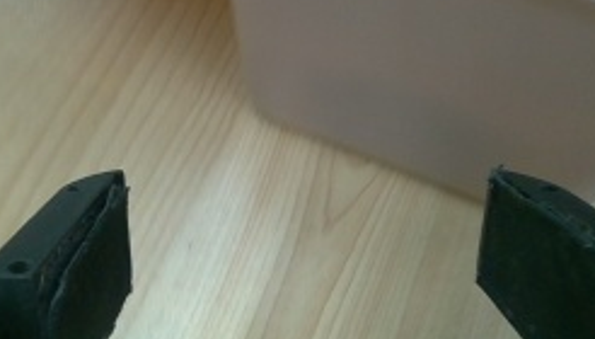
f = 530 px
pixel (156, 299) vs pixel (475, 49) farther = pixel (156, 299)
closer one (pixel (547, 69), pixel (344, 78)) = pixel (547, 69)
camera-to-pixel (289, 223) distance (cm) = 21.7
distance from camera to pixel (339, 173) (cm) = 22.7
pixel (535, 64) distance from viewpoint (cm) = 13.7
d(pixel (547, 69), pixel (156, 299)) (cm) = 15.6
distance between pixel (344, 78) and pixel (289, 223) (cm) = 6.9
